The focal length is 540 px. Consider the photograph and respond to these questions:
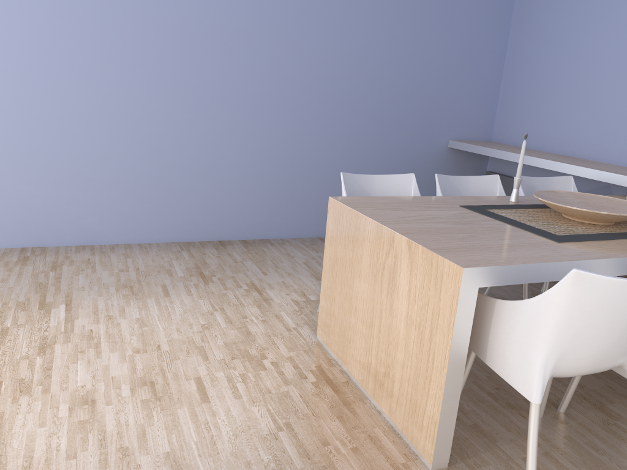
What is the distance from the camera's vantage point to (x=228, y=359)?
2.42 m

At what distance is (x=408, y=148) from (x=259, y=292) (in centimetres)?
206

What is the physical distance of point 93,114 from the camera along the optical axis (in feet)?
11.8

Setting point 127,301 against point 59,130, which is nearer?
point 127,301

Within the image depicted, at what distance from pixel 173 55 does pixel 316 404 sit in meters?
2.62

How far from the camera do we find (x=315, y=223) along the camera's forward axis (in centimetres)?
444

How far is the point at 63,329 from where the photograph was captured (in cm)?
257

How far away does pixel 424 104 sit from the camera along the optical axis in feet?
14.8

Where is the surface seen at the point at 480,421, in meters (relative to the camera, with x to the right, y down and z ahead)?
(0.65, 0.73, 2.11)

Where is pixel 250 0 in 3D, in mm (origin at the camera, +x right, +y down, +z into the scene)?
(-440, -1624, 3766)

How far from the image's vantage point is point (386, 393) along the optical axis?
2.07m

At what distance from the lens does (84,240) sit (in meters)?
3.79

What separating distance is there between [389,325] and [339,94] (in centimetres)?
260

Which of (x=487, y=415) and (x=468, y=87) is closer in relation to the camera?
(x=487, y=415)

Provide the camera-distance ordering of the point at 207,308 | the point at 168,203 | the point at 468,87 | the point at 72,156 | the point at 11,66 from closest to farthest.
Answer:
the point at 207,308, the point at 11,66, the point at 72,156, the point at 168,203, the point at 468,87

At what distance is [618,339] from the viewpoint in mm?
1566

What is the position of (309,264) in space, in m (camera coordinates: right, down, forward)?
(-0.03, 0.20, 3.80)

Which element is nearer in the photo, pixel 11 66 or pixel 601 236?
pixel 601 236

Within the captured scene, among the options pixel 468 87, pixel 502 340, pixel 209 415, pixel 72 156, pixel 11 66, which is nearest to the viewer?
pixel 502 340

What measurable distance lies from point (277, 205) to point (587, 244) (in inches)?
103

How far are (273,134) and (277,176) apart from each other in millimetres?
321

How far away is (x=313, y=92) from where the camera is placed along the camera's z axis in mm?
4122

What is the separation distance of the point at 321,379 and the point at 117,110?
238 centimetres
